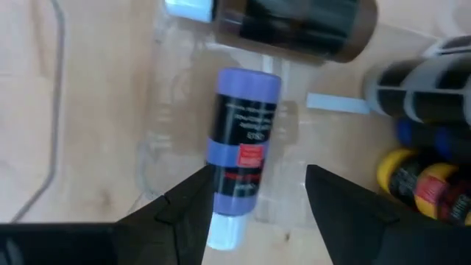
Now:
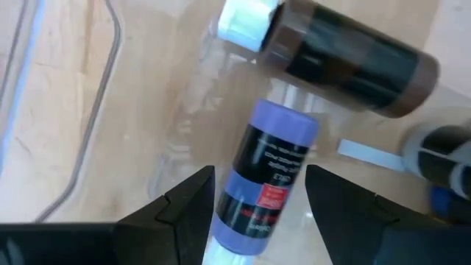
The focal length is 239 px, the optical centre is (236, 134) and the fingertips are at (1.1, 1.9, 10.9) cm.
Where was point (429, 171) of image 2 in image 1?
[389, 107]
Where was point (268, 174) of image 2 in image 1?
[242, 134]
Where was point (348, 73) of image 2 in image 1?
[296, 26]
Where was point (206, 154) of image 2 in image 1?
[186, 133]
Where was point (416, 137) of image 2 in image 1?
[373, 77]
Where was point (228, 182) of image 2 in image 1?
[208, 151]
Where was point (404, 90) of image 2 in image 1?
[350, 33]
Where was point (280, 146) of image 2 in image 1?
[247, 106]
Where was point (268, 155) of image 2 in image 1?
[238, 117]
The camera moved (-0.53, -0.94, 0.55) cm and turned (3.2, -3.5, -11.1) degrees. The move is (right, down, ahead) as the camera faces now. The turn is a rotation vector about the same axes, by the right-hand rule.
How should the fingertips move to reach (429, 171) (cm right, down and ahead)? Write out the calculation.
Match in image 1: (389, 107)
Lens distortion: small
With the camera's turn undone = (389, 107) rotated by (-3.2, 3.5, 11.1) degrees = (411, 152)
Parallax in y = 152 - 171 = -19 px
Pixels from centre = 152 - 134 = 18 px
Depth = (focal length × move down - pixels from centre × move ahead) / parallax = (239 × (-0.94) - 18 × 0.55) / (-19) = (-224.66 - 9.9) / (-19) = -234.56 / (-19) = 12.3 cm
Right of the camera = (x - centre x) × depth / focal length = (429 - 236) × 12.3 / 239 = 9.9 cm
Down from the camera = (y - centre y) × depth / focal length = (171 - 134) × 12.3 / 239 = 1.9 cm
Offset = (right, down, depth) - fingertips = (9.9, 1.9, 12.3) - (1.1, 1.9, 10.9) = (8.8, 0.0, 1.4) cm
Between the fingers? no
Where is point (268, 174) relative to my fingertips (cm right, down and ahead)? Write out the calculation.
Match in image 1: (242, 134)
Lens distortion: small
With the camera's turn undone = (242, 134) rotated by (-3.2, 3.5, 11.1) degrees = (255, 150)
Parallax in y = 150 - 174 = -24 px
Pixels from centre = 150 - 134 = 16 px
Depth = (focal length × move down - pixels from centre × move ahead) / parallax = (239 × (-0.94) - 16 × 0.55) / (-24) = (-224.66 - 8.8) / (-24) = -233.46 / (-24) = 9.7 cm
Right of the camera = (x - centre x) × depth / focal length = (268 - 236) × 9.7 / 239 = 1.3 cm
Down from the camera = (y - centre y) × depth / focal length = (174 - 134) × 9.7 / 239 = 1.6 cm
Offset = (right, down, depth) - fingertips = (1.3, 1.6, 9.7) - (1.1, 1.9, 10.9) = (0.2, -0.3, -1.2) cm
Between the fingers? yes
